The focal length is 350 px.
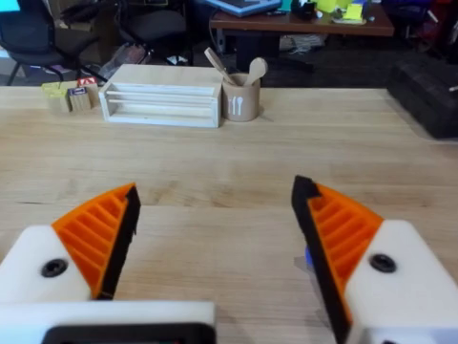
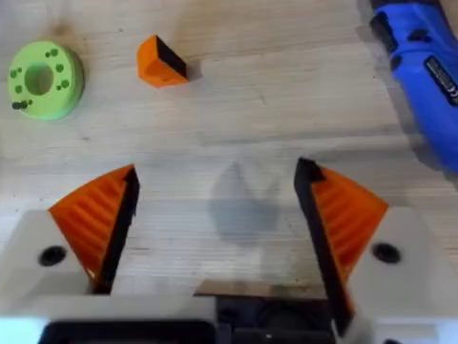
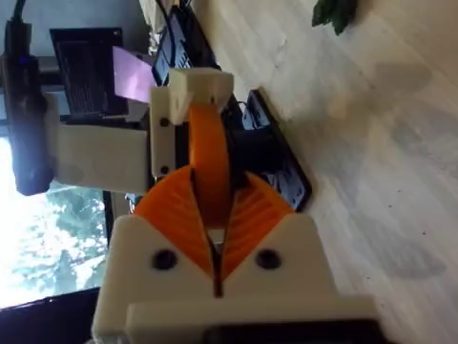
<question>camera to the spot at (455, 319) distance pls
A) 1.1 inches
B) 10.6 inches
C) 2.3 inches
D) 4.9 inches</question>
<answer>B) 10.6 inches</answer>
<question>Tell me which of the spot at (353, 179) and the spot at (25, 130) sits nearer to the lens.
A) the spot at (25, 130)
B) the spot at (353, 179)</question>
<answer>A) the spot at (25, 130)</answer>
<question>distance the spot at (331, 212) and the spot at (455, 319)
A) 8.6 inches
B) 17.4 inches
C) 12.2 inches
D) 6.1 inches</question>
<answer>D) 6.1 inches</answer>
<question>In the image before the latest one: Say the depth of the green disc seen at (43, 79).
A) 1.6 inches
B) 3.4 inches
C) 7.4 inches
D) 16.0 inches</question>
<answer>D) 16.0 inches</answer>
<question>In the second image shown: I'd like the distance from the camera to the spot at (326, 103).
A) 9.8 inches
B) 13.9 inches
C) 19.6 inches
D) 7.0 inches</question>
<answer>B) 13.9 inches</answer>
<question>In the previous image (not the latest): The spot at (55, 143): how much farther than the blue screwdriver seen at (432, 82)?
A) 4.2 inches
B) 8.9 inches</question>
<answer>A) 4.2 inches</answer>
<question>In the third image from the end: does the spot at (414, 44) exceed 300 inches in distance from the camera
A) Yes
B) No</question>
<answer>B) No</answer>
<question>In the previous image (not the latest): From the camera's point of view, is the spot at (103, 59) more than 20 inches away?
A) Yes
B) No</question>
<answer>B) No</answer>
